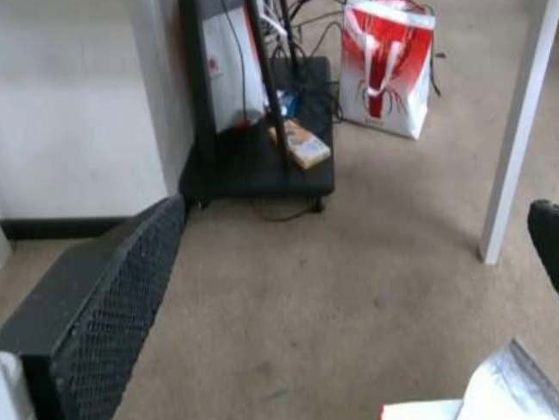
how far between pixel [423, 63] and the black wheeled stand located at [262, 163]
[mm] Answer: Roughly 552 mm in a straight line.
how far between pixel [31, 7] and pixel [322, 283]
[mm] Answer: Roughly 750 mm in a straight line.
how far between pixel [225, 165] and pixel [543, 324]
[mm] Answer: Roughly 840 mm in a straight line.
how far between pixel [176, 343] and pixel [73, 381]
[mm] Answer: Roughly 877 mm in a straight line.
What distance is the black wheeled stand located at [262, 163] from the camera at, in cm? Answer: The depth is 118.0 cm.
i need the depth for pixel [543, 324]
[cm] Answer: It's about 85.5 cm away.
